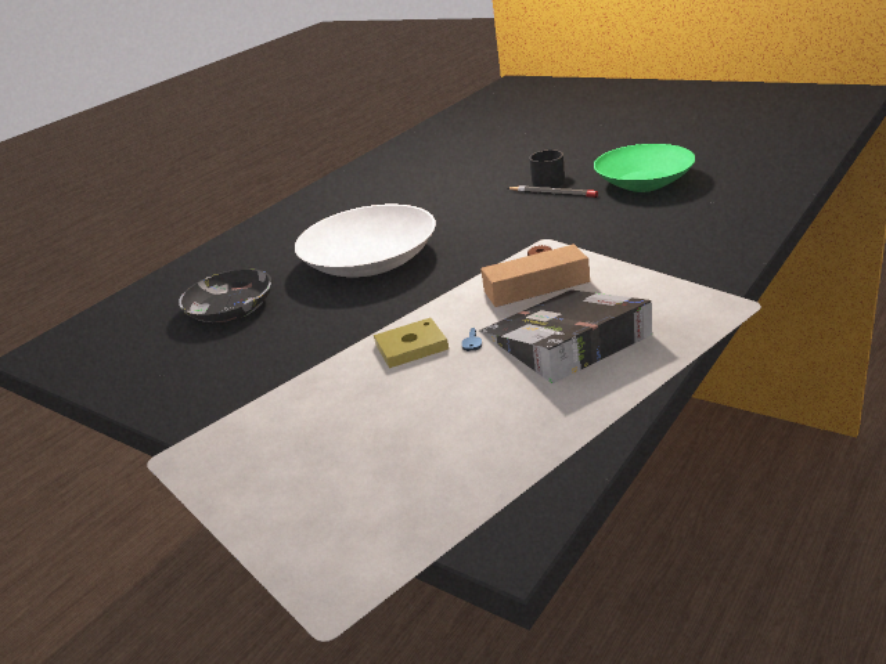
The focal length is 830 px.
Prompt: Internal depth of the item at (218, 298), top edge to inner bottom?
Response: Approx. 18 millimeters

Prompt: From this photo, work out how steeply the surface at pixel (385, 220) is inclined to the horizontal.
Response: Approx. 45 deg

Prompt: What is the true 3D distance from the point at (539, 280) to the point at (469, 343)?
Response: Approx. 117 millimeters

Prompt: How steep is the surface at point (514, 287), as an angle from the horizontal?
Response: Approx. 90 deg

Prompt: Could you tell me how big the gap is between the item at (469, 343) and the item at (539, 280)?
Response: Approx. 47 millimeters

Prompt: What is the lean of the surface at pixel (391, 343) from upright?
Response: Approx. 90 deg

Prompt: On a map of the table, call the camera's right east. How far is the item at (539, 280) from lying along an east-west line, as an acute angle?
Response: Approx. 15 deg

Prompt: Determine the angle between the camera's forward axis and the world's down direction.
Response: Approx. 59 deg

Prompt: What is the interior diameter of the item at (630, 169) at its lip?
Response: Approx. 127 millimeters

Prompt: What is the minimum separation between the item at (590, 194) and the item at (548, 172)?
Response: Approx. 11 millimeters

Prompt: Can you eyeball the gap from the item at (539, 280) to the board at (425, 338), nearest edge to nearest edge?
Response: Approx. 71 millimeters

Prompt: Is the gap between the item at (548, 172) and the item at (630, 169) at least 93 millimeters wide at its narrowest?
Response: Nope

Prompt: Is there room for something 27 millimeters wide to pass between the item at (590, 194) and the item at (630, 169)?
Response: Nope

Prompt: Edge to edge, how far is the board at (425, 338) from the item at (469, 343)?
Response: Approx. 13 millimeters

